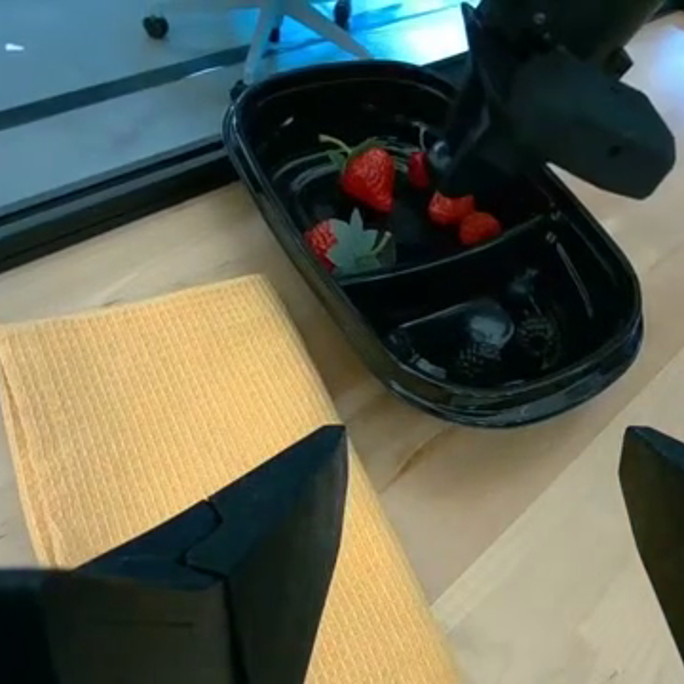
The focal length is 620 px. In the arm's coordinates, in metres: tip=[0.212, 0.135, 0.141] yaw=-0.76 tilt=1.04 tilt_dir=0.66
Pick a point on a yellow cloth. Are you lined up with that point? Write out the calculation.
Yellow cloth: at (160, 390)
Going straight down, the gripper lands at: (356, 632)
Gap right in the image ≈ -0.082 m
Gap up in the image ≈ 0.082 m
Image right, in the arm's axes = (cos(yaw), sin(yaw)) = (cos(-0.76), sin(-0.76)) = (0.725, -0.689)
Image up, in the arm's axes = (-sin(yaw), cos(yaw)) = (0.689, 0.725)
Move = gap right * image right + gap up * image up = -0.082 * (0.725, -0.689) + 0.082 * (0.689, 0.725) = (-0.003, 0.116) m
Target = tip + move = (0.212, 0.135) + (-0.003, 0.116) = (0.209, 0.251) m
Distance to move = sqrt((-0.003)^2 + 0.116^2) = 0.116 m
Lined up (within 0.02 m)? 0.116 >= 0.02, so no
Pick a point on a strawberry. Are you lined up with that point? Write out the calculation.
Strawberry: at (477, 221)
Going straight down, the gripper lands at: (356, 632)
Gap right in the image ≈ 0.057 m
Gap up in the image ≈ 0.223 m
Image right, in the arm's axes = (cos(yaw), sin(yaw)) = (cos(-0.76), sin(-0.76)) = (0.725, -0.689)
Image up, in the arm's axes = (-sin(yaw), cos(yaw)) = (0.689, 0.725)
Move = gap right * image right + gap up * image up = 0.057 * (0.725, -0.689) + 0.223 * (0.689, 0.725) = (0.195, 0.122) m
Target = tip + move = (0.212, 0.135) + (0.195, 0.122) = (0.407, 0.257) m
Distance to move = sqrt(0.195^2 + 0.122^2) = 0.230 m
Lined up (within 0.02 m)? 0.230 >= 0.02, so no
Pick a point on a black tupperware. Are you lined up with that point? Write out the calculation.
Black tupperware: at (494, 329)
Going straight down, the gripper lands at: (356, 632)
Gap right in the image ≈ 0.062 m
Gap up in the image ≈ 0.149 m
Image right, in the arm's axes = (cos(yaw), sin(yaw)) = (cos(-0.76), sin(-0.76)) = (0.725, -0.689)
Image up, in the arm's axes = (-sin(yaw), cos(yaw)) = (0.689, 0.725)
Move = gap right * image right + gap up * image up = 0.062 * (0.725, -0.689) + 0.149 * (0.689, 0.725) = (0.148, 0.065) m
Target = tip + move = (0.212, 0.135) + (0.148, 0.065) = (0.360, 0.200) m
Distance to move = sqrt(0.148^2 + 0.065^2) = 0.162 m
Lined up (within 0.02 m)? 0.162 >= 0.02, so no
